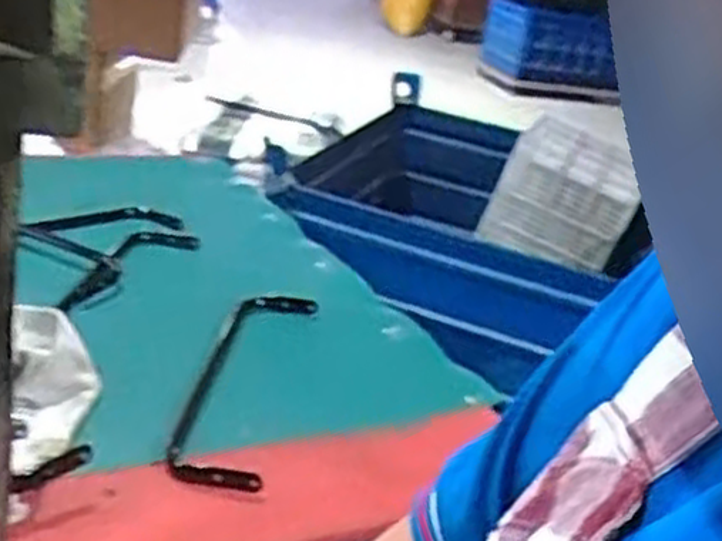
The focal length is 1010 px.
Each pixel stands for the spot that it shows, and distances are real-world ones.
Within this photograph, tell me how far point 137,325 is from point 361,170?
1.645 meters

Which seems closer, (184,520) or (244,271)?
(184,520)

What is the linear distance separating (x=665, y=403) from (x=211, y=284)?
0.985m

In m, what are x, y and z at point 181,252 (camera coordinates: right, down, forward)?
(-0.231, -0.023, 1.300)

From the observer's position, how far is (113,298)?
45.06 inches

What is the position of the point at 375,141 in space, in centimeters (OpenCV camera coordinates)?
(3.9, -35.7, 279.5)

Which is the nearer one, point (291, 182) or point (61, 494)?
point (61, 494)

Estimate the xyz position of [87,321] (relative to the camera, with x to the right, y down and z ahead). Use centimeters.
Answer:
(-30.3, 5.6, 111.8)

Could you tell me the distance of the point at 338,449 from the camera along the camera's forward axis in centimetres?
92.7

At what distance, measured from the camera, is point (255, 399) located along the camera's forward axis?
0.973 meters

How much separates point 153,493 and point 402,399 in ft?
0.991

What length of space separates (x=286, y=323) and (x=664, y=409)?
0.887 m

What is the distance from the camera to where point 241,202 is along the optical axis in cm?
149.1

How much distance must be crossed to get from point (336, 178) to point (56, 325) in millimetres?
1686

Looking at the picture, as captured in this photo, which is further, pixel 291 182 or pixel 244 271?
pixel 291 182

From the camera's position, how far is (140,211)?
139.5 centimetres

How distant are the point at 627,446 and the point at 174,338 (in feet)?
3.011

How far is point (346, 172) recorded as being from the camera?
2679 mm

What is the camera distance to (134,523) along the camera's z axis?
0.781 m

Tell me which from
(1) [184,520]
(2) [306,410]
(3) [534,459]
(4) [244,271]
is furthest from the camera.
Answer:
(4) [244,271]

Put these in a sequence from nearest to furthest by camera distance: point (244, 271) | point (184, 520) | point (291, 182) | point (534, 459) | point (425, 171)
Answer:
point (534, 459)
point (184, 520)
point (244, 271)
point (291, 182)
point (425, 171)

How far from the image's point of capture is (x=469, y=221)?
2.971 meters

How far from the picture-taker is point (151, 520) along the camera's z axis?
0.788 m
